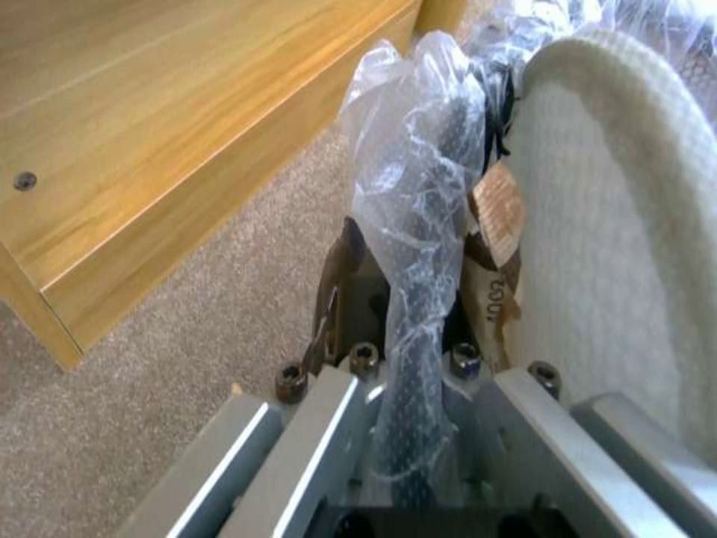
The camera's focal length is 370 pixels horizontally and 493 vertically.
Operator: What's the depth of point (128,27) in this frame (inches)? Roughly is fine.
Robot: 14 inches.
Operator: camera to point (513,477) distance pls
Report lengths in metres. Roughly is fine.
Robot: 0.08 metres.
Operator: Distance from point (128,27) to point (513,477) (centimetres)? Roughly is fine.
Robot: 45 centimetres.
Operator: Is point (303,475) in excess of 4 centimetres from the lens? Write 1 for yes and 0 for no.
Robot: 1
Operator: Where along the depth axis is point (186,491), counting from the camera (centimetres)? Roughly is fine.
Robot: 6 centimetres.
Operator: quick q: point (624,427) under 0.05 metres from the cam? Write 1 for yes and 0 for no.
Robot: 0
